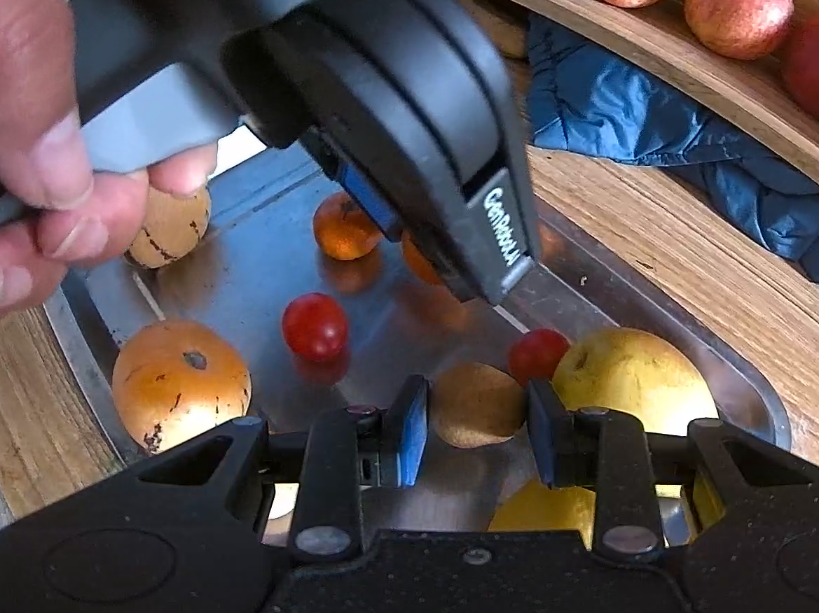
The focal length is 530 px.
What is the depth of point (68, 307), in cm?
16.2
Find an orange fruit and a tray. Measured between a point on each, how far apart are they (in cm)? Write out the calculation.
Orange fruit: pixel (345, 231), depth ≈ 20.5 cm
Tray: pixel (255, 259), depth ≈ 21.2 cm
Offset in the image plane ≈ 4.4 cm
Depth offset = 21.2 - 20.5 = 0.7 cm
Straight-line distance = √(offset in the image plane² + depth offset²) = √(4.4² + 0.7²) = 4.5 cm
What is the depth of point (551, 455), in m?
0.097
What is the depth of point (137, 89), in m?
0.070
